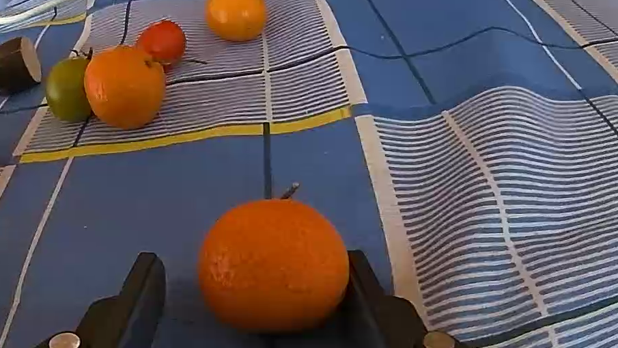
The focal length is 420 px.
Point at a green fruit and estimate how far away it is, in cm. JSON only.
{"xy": [67, 99], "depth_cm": 19.6}
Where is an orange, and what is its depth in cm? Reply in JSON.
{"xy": [272, 259], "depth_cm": 9.7}
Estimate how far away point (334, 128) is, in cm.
17.0
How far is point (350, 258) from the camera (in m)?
0.11
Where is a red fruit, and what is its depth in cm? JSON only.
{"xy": [162, 37], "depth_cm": 22.1}
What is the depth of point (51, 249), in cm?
14.6
